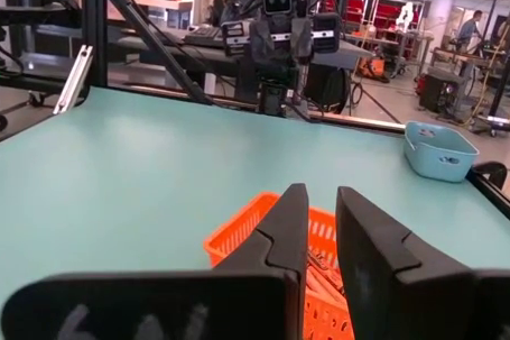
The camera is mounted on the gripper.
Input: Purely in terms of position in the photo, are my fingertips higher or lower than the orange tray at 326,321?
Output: higher
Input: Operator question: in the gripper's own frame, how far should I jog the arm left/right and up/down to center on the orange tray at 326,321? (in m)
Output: right 0.019 m, down 0.152 m
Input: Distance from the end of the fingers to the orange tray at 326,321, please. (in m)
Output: roughly 0.182 m
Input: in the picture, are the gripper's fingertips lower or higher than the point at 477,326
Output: higher
